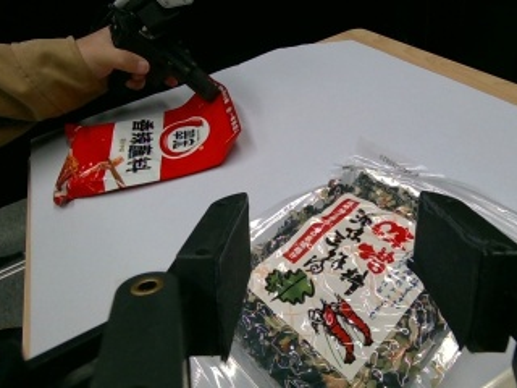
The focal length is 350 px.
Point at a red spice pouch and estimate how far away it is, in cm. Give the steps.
Pixel: (159, 147)
Edge pixels: (61, 168), (235, 119)
Size in the image = √((235 − 61)² + (168 − 119)²) = 181 px
True size ≈ 19.8 cm
Depth = focal length × true size ÷ size in the image = 350 × 19.8 ÷ 181 = 38.3 cm
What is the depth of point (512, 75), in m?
1.452
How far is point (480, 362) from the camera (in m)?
0.202
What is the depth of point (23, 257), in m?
1.232
